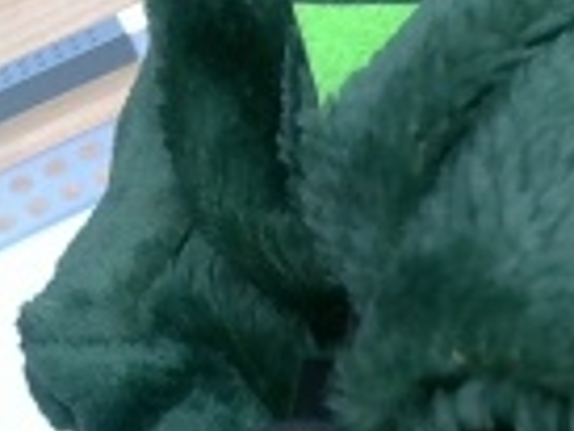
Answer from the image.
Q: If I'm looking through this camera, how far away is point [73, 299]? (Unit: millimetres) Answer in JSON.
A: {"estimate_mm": 117}
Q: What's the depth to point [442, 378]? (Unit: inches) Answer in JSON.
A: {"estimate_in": 2.8}
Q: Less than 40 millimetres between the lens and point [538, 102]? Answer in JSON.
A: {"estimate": false}
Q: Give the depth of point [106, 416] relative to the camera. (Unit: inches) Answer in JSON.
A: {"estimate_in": 4.3}
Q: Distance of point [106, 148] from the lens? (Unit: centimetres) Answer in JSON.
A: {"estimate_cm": 36.0}
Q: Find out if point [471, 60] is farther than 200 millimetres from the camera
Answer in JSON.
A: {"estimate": false}
